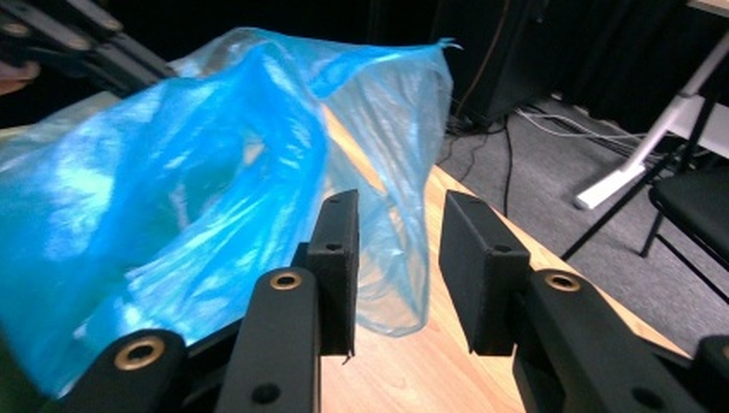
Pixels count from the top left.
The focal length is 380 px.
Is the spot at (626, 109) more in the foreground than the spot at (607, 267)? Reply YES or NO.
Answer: NO
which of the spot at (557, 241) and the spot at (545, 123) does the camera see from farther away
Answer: The spot at (545, 123)
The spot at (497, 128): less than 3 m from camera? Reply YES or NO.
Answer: YES
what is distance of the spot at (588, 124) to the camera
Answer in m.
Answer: ~1.90 m
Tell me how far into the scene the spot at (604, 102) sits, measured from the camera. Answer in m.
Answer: ~1.86 m
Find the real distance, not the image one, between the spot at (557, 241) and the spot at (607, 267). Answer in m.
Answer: ~0.17 m
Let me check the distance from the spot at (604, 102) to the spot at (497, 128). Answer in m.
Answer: ~0.57 m
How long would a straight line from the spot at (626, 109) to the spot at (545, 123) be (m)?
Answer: ~0.38 m
